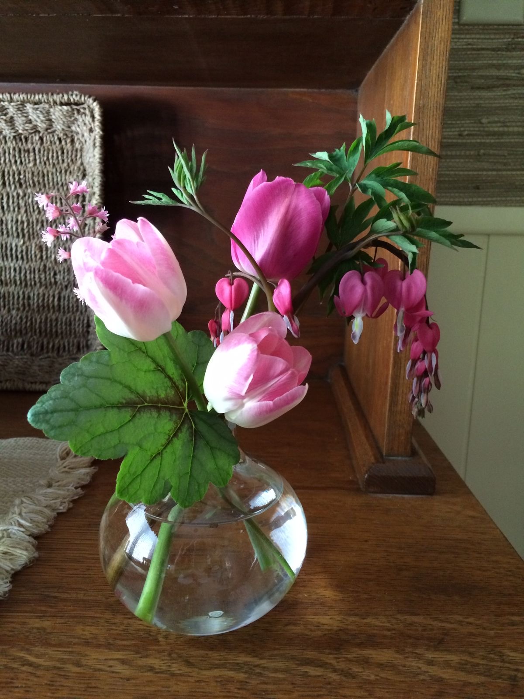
Q: distance camera the green leaf seen at (141,417)
Report lengths in m. Reply in plain English.
A: 0.377 metres from the camera.
Q: In three-dimensional space, how far apart are the green leaf seen at (141,417) and the flower bouquet seen at (231,375) (m)? Reply in plain English.
A: Around 0.054 metres.
Q: Depth-wise, which is further back, the round glass vase seen at (208,553) or the pink tulip seen at (130,280)? Reply in plain English.
A: The round glass vase, it's more distant.
Q: If I drew a straight line from the pink tulip seen at (130,280) to the round glass vase seen at (208,553), how long would it be (m)? Reply in plain English.
A: 0.152 metres or so.
Q: distance from camera to the point at (292,216) (m)? Reply in plain English.
A: It's 0.367 metres away.
